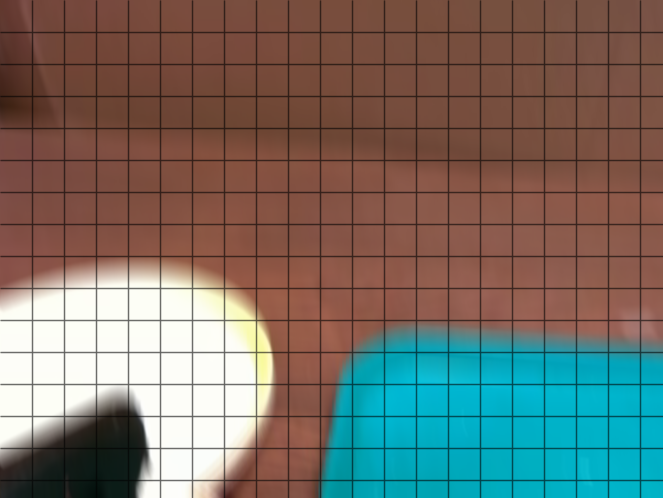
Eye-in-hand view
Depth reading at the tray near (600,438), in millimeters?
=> 286 millimeters
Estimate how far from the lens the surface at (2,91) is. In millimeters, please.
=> 705 millimeters
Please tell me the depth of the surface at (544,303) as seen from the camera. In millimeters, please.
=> 389 millimeters
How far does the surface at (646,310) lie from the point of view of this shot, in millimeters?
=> 380 millimeters
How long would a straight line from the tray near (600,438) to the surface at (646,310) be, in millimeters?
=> 139 millimeters
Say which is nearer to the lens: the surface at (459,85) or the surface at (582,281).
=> the surface at (582,281)
